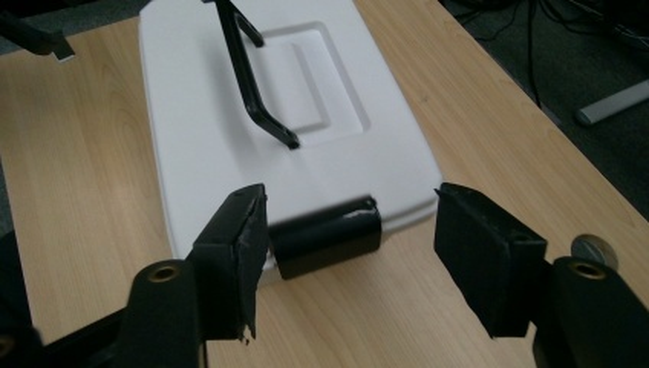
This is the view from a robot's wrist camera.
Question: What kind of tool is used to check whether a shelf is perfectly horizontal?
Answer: A spirit level

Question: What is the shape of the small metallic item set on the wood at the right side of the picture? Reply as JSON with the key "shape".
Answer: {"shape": "round"}

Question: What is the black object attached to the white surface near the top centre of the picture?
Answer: A handle

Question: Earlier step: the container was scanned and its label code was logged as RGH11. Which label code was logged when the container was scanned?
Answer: The label code logged for the container was RGH11.

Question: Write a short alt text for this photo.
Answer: Robot gripper above a desk

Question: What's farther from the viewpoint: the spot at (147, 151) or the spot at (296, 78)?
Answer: spot at (147, 151)

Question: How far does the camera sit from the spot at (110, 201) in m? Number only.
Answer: 0.350

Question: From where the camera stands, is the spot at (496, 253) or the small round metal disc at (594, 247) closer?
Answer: spot at (496, 253)

